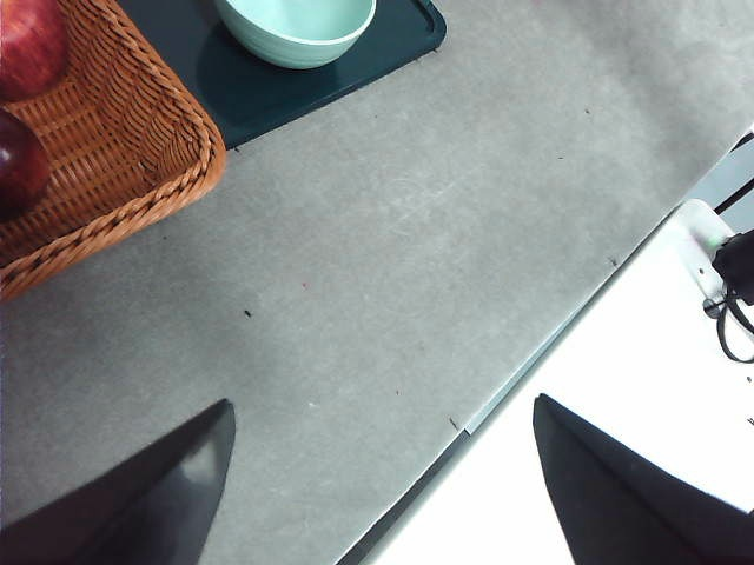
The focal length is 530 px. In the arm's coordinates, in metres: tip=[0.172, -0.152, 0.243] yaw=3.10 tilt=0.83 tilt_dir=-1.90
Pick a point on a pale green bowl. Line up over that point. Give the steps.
Pale green bowl: at (331, 26)
Where the gripper would land: (277, 486)
Error right in the image ≈ 0.012 m
Error up in the image ≈ 0.342 m
Image right, in the arm's axes = (cos(yaw), sin(yaw)) = (cos(3.10), sin(3.10)) = (-0.999, 0.042)
Image up, in the arm's axes = (-sin(yaw), cos(yaw)) = (-0.042, -0.999)
Move = error right × image right + error up × image up = 0.012 × (-0.999, 0.042) + 0.342 × (-0.042, -0.999) = (-0.026, -0.341) m
Goal = tip + move = (0.172, -0.152) + (-0.026, -0.341) = (0.146, -0.493) m
Distance to move = √((-0.026)² + (-0.341)²) = 0.342 m
Lined up already (within 0.02 m)? 0.342 ≥ 0.02, so no
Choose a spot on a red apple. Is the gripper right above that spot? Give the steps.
Red apple: at (32, 26)
Where the gripper would land: (277, 486)
Error right in the image ≈ -0.159 m
Error up in the image ≈ 0.223 m
Image right, in the arm's axes = (cos(yaw), sin(yaw)) = (cos(3.10), sin(3.10)) = (-0.999, 0.042)
Image up, in the arm's axes = (-sin(yaw), cos(yaw)) = (-0.042, -0.999)
Move = error right × image right + error up × image up = -0.159 × (-0.999, 0.042) + 0.223 × (-0.042, -0.999) = (0.149, -0.229) m
Goal = tip + move = (0.172, -0.152) + (0.149, -0.229) = (0.321, -0.381) m
Distance to move = √(0.149² + (-0.229)²) = 0.273 m
Lined up (within 0.02 m)? 0.273 ≥ 0.02, so no
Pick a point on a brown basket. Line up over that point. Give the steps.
Brown basket: at (134, 150)
Where the gripper would land: (277, 486)
Error right in the image ≈ -0.110 m
Error up in the image ≈ 0.199 m
Image right, in the arm's axes = (cos(yaw), sin(yaw)) = (cos(3.10), sin(3.10)) = (-0.999, 0.042)
Image up, in the arm's axes = (-sin(yaw), cos(yaw)) = (-0.042, -0.999)
Move = error right × image right + error up × image up = -0.110 × (-0.999, 0.042) + 0.199 × (-0.042, -0.999) = (0.102, -0.203) m
Goal = tip + move = (0.172, -0.152) + (0.102, -0.203) = (0.274, -0.355) m
Distance to move = √(0.102² + (-0.203)²) = 0.227 m
Lined up already (within 0.02 m)? 0.227 ≥ 0.02, so no
